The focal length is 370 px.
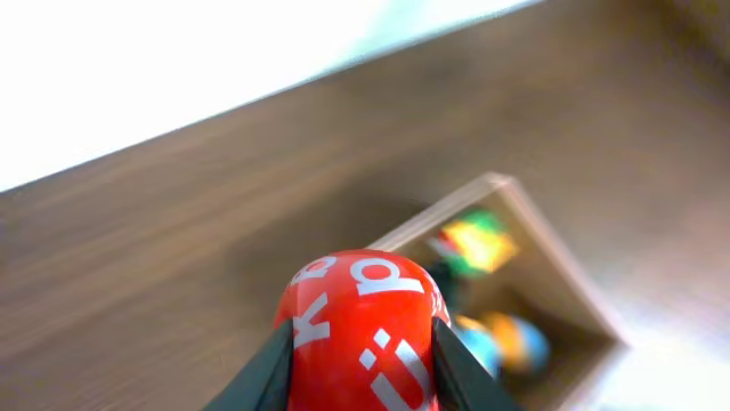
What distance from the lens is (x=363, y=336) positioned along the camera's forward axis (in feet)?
0.252

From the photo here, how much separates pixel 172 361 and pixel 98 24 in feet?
0.948

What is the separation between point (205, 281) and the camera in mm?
364

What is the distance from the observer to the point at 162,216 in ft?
1.243

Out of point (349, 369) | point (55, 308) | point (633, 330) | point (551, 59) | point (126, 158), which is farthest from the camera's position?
point (551, 59)

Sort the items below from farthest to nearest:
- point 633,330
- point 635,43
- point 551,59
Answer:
point 635,43
point 551,59
point 633,330

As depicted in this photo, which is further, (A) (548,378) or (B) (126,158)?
(B) (126,158)

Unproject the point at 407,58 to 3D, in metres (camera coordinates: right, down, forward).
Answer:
(0.059, -0.209, 0.524)

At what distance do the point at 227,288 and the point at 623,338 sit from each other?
1.195 ft

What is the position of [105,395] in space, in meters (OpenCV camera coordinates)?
(-0.223, 0.162, 0.313)

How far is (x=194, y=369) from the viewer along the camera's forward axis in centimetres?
33.4

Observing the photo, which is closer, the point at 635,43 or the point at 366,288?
the point at 366,288

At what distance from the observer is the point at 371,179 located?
0.439 m

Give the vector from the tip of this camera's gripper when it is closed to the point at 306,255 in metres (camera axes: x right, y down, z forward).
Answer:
(-0.062, 0.018, 0.298)

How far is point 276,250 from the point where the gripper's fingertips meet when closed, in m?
0.308

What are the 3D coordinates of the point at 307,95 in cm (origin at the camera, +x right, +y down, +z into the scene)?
(-7.4, -14.1, 46.9)

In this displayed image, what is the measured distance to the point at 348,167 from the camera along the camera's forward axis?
0.440 m

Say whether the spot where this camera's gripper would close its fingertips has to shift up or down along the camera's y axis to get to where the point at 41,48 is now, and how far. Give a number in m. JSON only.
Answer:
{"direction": "up", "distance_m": 0.155}

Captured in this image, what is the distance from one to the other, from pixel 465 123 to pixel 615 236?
0.244m

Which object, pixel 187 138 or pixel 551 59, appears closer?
pixel 187 138

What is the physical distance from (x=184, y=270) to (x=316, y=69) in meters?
0.296

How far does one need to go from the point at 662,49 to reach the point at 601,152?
0.303 metres

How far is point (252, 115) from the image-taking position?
0.443 m

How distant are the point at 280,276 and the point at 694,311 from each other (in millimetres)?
511

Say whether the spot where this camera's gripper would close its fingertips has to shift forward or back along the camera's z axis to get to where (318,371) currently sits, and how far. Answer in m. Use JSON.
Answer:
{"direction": "back", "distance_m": 0.020}

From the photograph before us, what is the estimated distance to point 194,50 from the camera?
0.360 meters

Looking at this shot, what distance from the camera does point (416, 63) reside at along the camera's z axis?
0.524 metres
